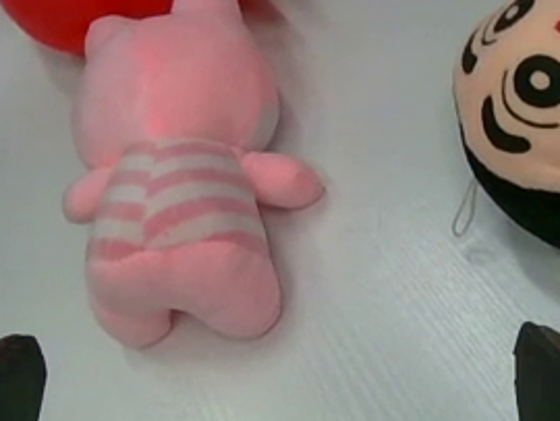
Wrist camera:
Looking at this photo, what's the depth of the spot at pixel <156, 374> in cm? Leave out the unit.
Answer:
41.6
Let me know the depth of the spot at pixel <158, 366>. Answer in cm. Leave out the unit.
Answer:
41.8
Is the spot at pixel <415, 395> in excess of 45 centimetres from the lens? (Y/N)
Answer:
N
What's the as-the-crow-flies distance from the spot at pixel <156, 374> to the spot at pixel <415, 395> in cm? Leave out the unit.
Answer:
13.7
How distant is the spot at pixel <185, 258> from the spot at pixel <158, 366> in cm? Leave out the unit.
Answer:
7.9
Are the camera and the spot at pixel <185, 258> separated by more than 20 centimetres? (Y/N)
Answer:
Y
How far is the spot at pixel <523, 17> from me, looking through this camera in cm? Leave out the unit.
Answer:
31.9
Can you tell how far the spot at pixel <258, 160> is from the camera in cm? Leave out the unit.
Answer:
41.3
